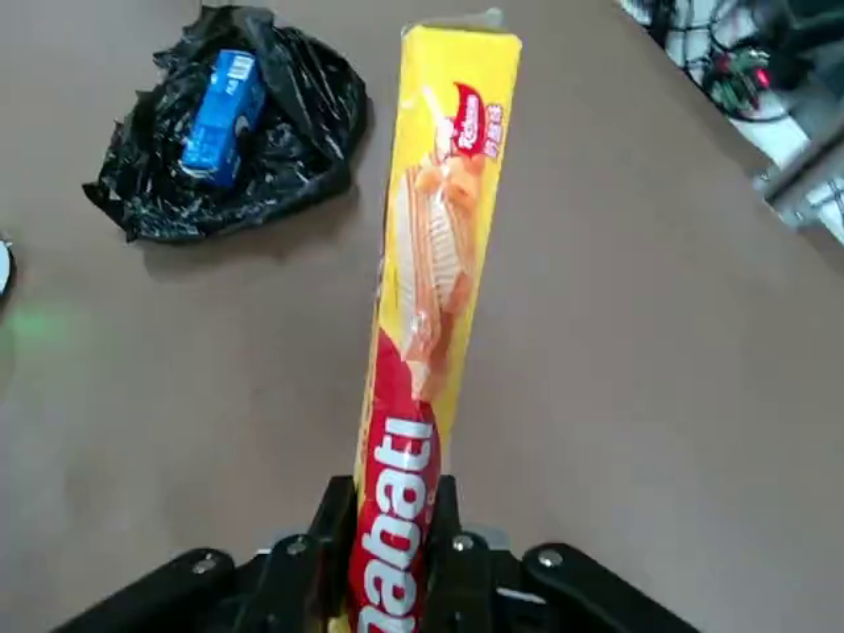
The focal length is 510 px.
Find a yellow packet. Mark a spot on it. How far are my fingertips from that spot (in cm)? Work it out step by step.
Where the fingertips would meet: pixel (396, 497), depth ≈ 15.6 cm
Yellow packet: pixel (458, 69), depth ≈ 10.2 cm
Forward = object depth - fingertip depth = 10.2 - 15.6 = -5.4 cm
Right of the fingertips ≈ 1.5 cm
Down from the fingertips ≈ -10.5 cm
Distance = sqrt(forward^2 + right^2 + down^2) = sqrt((-5.4)^2 + 1.5^2 + (-10.5)^2) = 11.9 cm
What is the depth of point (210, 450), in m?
0.64
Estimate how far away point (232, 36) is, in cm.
72.1
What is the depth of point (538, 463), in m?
0.57
